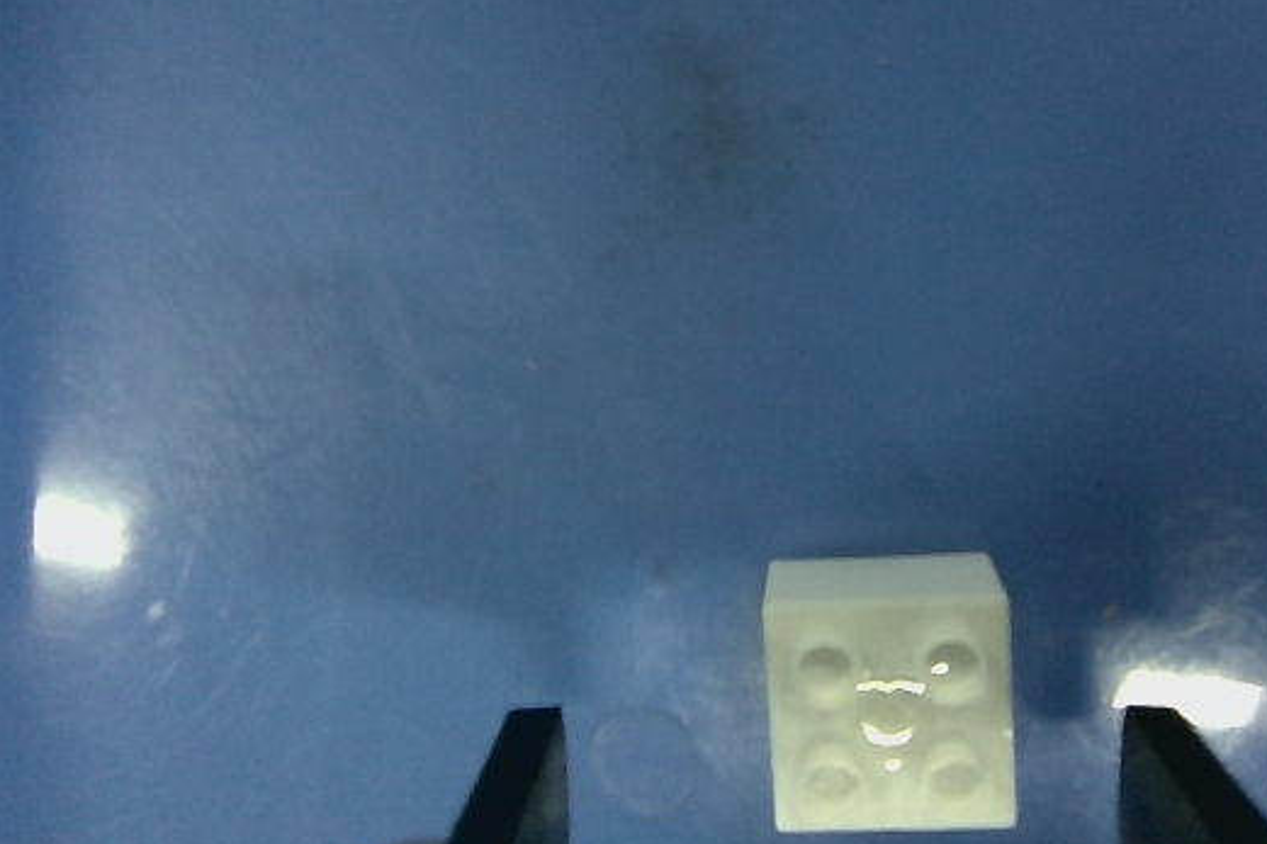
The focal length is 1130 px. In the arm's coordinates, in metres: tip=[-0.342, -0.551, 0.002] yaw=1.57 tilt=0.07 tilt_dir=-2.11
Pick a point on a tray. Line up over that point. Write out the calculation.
Tray: at (708, 113)
Where the gripper would land: (849, 739)
Error right in the picture ≈ -0.018 m
Error up in the picture ≈ 0.089 m
Picture right, in the arm's axes = (cos(yaw), sin(yaw)) = (cos(1.57), sin(1.57)) = (0.001, 1.000)
Picture up, in the arm's axes = (-sin(yaw), cos(yaw)) = (-1.000, 0.001)
Move = error right · picture right + error up · picture up = -0.018 · (0.001, 1.000) + 0.089 · (-1.000, 0.001) = (-0.089, -0.018) m
New position = tip + move = (-0.342, -0.551) + (-0.089, -0.018) = (-0.431, -0.569) m
Length of the move = √((-0.089)² + (-0.018)²) = 0.091 m
Lined up to begin with (within 0.02 m)? 0.091 ≥ 0.02, so no
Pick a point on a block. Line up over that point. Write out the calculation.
Block: at (891, 689)
Where the gripper would land: (849, 739)
Error right in the picture ≈ 0.006 m
Error up in the picture ≈ 0.011 m
Picture right, in the arm's axes = (cos(yaw), sin(yaw)) = (cos(1.57), sin(1.57)) = (0.001, 1.000)
Picture up, in the arm's axes = (-sin(yaw), cos(yaw)) = (-1.000, 0.001)
Move = error right · picture right + error up · picture up = 0.006 · (0.001, 1.000) + 0.011 · (-1.000, 0.001) = (-0.011, 0.006) m
New position = tip + move = (-0.342, -0.551) + (-0.011, 0.006) = (-0.353, -0.545) m
Length of the move = √((-0.011)² + 0.006²) = 0.013 m
Lined up to begin with (within 0.02 m)? 0.013 < 0.02, so yes
